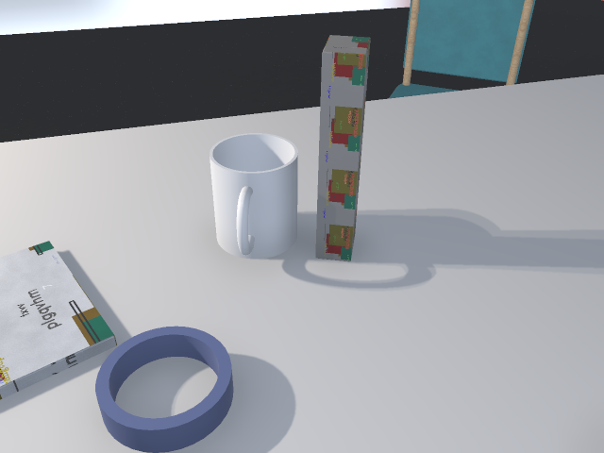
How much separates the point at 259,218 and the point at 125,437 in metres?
0.224

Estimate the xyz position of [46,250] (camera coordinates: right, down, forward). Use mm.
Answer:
(-242, 23, 541)

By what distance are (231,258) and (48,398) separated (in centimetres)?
20.4

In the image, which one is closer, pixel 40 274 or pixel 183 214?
pixel 40 274

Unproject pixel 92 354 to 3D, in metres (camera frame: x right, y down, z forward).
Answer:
(-0.164, 0.100, 0.444)

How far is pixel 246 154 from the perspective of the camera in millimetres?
576

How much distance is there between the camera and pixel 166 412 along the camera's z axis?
1.324 ft

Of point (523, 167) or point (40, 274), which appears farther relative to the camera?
point (523, 167)

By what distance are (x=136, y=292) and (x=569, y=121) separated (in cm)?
66.4

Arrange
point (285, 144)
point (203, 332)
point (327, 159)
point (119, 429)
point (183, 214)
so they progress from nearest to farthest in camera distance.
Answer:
point (119, 429)
point (203, 332)
point (327, 159)
point (285, 144)
point (183, 214)

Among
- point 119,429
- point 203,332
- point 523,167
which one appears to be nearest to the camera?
point 119,429

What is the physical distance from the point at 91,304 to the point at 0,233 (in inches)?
6.92

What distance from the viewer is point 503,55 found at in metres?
2.042

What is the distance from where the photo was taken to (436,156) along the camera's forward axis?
2.417 feet

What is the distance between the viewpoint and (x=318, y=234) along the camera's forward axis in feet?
1.763

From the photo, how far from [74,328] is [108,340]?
0.104 feet

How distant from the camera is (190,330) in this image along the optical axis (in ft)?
1.434

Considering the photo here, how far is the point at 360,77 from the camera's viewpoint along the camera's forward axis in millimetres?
447

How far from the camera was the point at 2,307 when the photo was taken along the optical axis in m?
0.475

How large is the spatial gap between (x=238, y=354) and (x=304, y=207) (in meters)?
0.225

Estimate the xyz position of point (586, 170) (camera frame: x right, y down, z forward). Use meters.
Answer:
(0.354, -0.070, 0.710)

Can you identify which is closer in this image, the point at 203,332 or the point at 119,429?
the point at 119,429

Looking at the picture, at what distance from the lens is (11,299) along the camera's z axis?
0.483 metres
